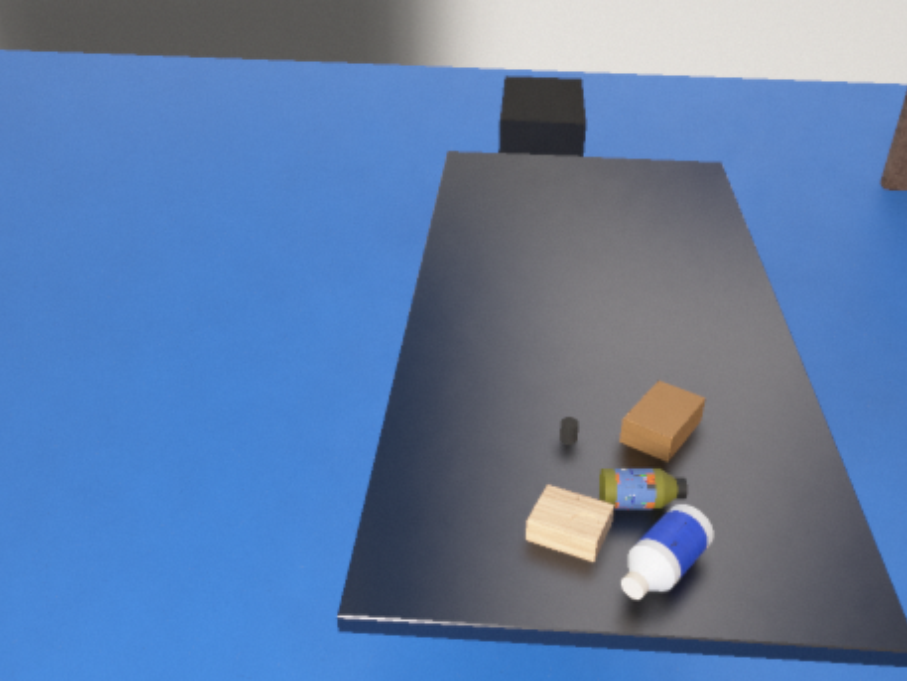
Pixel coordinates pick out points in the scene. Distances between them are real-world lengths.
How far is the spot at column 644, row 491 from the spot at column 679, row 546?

119 millimetres

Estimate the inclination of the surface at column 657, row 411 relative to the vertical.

90 degrees

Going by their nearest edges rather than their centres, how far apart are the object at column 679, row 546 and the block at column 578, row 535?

41 millimetres

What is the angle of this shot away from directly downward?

57 degrees

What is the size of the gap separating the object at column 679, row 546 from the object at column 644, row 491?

29 millimetres

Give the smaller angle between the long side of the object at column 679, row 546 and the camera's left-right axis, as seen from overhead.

48 degrees

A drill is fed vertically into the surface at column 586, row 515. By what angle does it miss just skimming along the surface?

84 degrees

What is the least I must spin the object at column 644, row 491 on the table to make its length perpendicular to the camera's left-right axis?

90 degrees

